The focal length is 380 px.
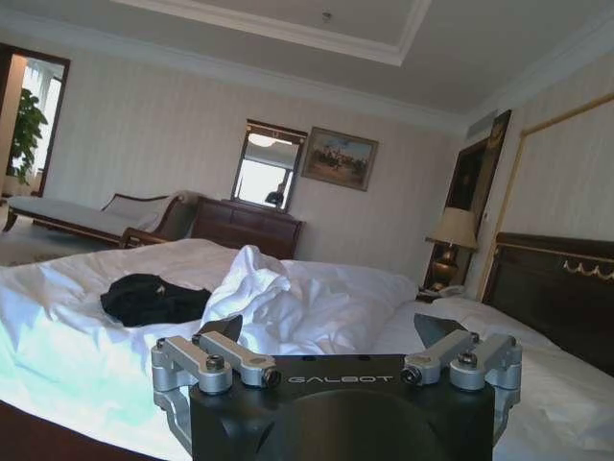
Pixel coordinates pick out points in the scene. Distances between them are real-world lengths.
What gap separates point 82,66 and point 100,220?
1.918m

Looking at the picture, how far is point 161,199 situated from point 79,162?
42.97 inches

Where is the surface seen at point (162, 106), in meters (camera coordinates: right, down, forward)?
(-1.675, -1.488, 4.352)

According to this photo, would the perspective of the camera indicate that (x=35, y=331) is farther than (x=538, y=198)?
No

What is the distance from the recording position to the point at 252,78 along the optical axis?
14.085 feet

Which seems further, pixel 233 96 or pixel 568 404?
pixel 233 96

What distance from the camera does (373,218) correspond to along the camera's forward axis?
4.325m

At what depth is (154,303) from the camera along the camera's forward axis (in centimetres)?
103.9

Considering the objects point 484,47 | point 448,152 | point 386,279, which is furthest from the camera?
point 448,152

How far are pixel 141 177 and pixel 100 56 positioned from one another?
146.3 centimetres

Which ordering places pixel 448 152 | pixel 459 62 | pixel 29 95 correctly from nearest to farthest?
1. pixel 459 62
2. pixel 448 152
3. pixel 29 95

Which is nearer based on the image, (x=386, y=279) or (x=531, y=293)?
(x=386, y=279)

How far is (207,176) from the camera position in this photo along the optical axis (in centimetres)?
438.0

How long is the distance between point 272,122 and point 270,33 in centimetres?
110.1

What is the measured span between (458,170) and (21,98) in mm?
5412

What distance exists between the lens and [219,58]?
13.792 feet

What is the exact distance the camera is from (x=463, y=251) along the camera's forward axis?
130.92 inches

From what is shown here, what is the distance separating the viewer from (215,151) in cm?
436.0

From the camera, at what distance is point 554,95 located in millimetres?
2473

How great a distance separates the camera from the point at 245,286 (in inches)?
34.23

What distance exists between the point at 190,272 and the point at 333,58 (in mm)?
2711

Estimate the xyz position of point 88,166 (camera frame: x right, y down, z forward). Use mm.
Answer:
(-2572, -803, 4420)

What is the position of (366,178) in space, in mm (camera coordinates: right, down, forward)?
(672, -646, 4301)
